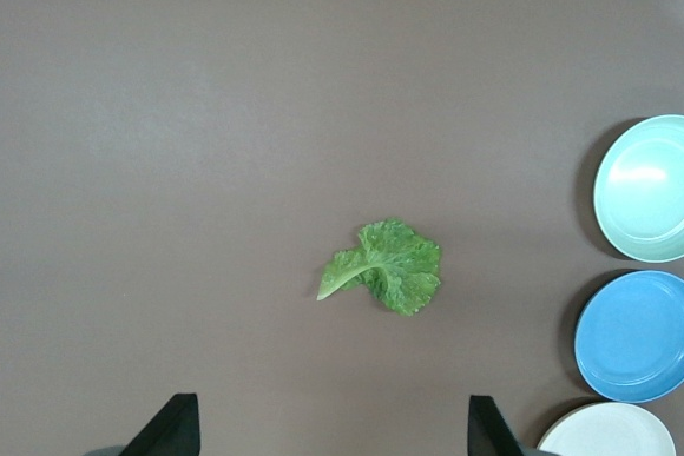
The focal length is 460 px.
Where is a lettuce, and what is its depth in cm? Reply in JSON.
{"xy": [385, 268], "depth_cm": 59.9}
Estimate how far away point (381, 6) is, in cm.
57.0
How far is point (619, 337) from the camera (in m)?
0.661
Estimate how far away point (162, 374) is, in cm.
62.3
